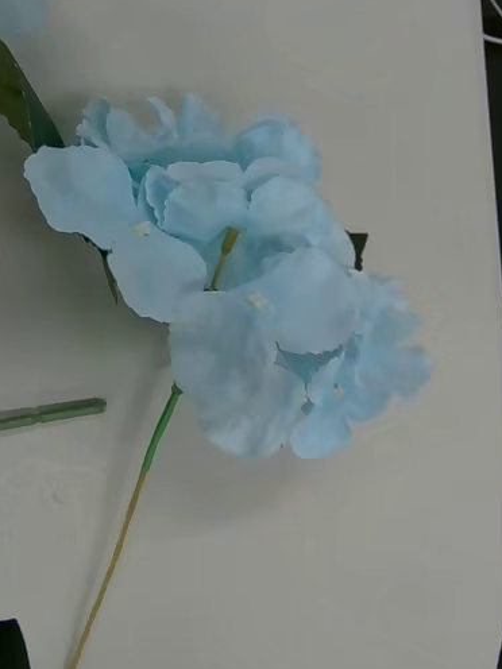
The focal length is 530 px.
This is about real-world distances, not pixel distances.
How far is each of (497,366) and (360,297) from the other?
203 mm

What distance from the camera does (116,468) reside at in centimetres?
25.3

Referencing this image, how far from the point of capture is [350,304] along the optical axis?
17.1 cm

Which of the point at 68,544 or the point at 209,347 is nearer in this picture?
the point at 209,347

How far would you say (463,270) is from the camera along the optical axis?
0.32m

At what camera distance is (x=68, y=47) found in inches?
9.44

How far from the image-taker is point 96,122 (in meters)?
0.20

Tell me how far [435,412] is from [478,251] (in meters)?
0.10

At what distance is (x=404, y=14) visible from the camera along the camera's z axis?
0.983ft

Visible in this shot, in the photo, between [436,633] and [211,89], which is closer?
[211,89]

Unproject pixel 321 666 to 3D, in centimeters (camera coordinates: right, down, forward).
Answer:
(4.2, 19.8, 30.0)

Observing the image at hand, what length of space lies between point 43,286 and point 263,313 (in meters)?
0.12

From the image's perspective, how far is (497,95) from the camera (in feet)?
4.13

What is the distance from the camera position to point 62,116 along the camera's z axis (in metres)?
0.24

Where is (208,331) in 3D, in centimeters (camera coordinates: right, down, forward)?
(-1.3, -0.1, 17.0)

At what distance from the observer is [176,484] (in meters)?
0.26

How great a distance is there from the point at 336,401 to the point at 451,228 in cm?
18.1

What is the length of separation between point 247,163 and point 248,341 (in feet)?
0.24

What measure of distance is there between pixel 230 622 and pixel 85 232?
22.4 centimetres

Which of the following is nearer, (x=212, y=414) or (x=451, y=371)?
(x=212, y=414)

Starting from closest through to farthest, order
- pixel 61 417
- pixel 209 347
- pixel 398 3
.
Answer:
pixel 209 347
pixel 61 417
pixel 398 3

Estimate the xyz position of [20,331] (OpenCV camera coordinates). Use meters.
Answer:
(-0.102, -0.001, 0.236)

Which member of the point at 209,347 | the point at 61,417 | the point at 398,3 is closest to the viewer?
the point at 209,347
